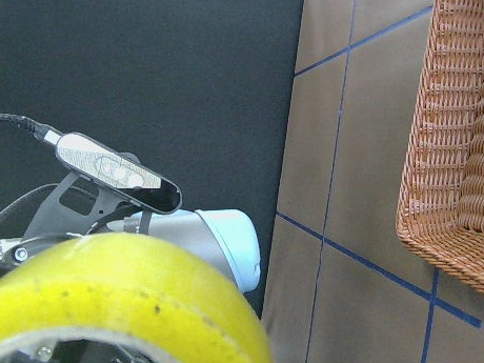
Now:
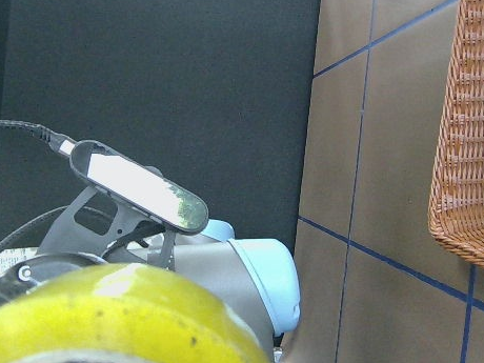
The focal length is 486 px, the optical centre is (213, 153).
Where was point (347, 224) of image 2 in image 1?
[322, 222]
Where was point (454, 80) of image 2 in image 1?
[424, 90]
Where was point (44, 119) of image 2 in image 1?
[27, 110]
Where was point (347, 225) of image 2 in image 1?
[322, 223]
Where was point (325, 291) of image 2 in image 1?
[300, 286]
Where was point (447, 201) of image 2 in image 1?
[414, 205]
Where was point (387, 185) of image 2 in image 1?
[361, 186]
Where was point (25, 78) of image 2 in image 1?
[7, 68]
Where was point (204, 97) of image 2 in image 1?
[186, 92]
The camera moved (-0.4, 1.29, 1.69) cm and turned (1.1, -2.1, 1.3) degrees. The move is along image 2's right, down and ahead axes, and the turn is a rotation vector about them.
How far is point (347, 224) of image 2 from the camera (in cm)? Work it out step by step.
In image 1: (322, 222)
Lens distortion: small
Without the rotation = (322, 222) rotated by (-1.1, 2.1, -1.3) degrees = (343, 229)
Parallax in y = 229 - 224 = 5 px, too small to triangulate
Estimated depth ≈ 99.6 cm
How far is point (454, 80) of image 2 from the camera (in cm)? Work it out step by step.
In image 1: (424, 90)
Lens distortion: small
Without the rotation = (424, 90) rotated by (-1.1, 2.1, -1.3) degrees = (444, 93)
Parallax in y = 93 - 80 = 13 px
Pixels from centre = 93 - 153 = -60 px
Depth = (focal length · move down - pixels from centre · move ahead) / parallax = (486 · 1.29 - (-60) · 1.69) / 13 = (626.94 - (-101.4)) / 13 = 728.34 / 13 = 56.0 cm
